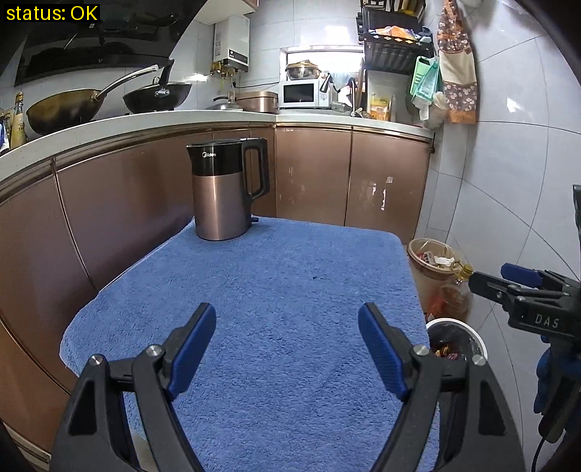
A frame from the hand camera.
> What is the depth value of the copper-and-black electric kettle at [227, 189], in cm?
49.6cm.
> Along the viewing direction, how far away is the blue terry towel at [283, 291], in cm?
37.5cm.
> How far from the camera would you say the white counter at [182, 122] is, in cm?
53.2cm.
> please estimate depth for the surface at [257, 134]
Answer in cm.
101.0cm.
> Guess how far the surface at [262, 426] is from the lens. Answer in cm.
17.5cm.
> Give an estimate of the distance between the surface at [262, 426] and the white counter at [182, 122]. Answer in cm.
71.6cm.
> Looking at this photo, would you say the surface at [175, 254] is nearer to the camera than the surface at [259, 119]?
Yep.
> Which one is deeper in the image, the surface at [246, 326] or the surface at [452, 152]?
The surface at [452, 152].
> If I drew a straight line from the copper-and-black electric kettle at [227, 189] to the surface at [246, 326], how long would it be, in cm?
32.3cm.
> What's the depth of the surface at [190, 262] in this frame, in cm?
44.6cm.
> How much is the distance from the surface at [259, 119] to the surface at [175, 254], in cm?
82.2cm.
